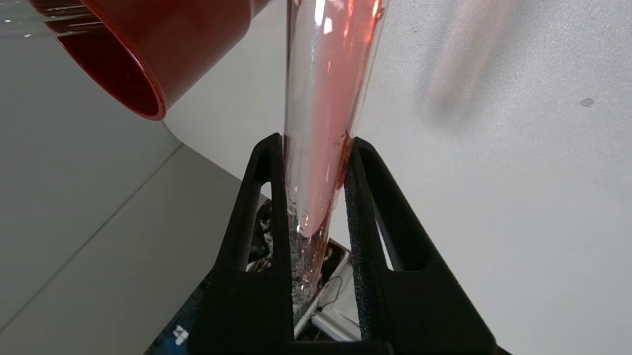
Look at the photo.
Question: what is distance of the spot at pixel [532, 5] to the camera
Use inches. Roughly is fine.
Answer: 6 in

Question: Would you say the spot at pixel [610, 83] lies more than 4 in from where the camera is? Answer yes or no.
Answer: yes

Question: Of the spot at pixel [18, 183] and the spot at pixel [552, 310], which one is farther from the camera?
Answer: the spot at pixel [18, 183]

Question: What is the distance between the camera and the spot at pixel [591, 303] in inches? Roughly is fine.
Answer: 10 in

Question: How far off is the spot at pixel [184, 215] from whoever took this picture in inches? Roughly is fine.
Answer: 26 in

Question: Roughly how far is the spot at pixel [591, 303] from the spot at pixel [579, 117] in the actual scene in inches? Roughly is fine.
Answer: 6 in

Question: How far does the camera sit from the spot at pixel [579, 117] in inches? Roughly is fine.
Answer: 7 in

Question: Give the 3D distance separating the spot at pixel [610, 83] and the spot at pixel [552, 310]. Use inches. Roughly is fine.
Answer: 8 in

